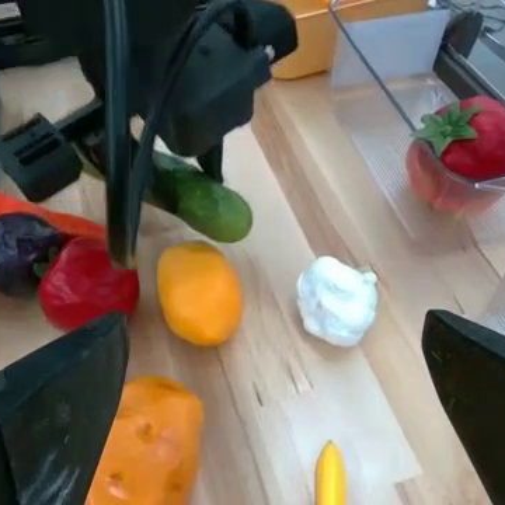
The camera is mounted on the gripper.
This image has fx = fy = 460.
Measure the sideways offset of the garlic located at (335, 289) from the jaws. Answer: right: 5.6 cm
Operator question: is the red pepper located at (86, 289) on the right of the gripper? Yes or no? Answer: no
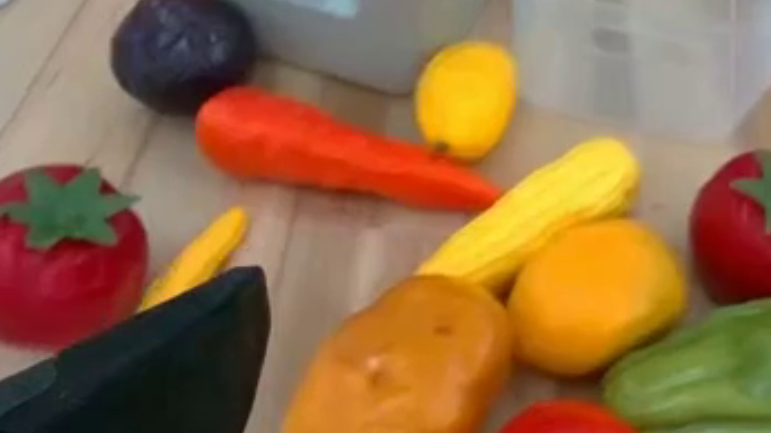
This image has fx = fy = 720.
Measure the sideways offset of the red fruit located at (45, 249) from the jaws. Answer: left: 15.5 cm
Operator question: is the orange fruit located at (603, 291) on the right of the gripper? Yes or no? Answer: yes
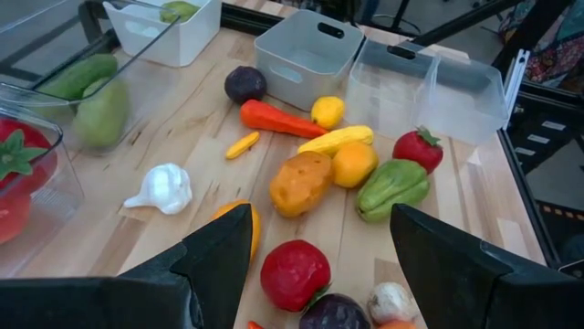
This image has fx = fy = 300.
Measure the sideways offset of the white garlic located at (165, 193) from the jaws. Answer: left: 14.6 cm
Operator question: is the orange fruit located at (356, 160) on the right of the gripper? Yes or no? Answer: yes
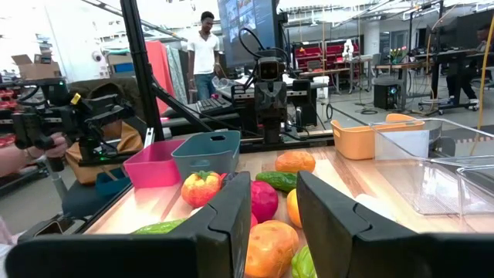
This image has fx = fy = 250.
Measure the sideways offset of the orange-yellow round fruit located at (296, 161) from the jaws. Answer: right: 8.8 cm
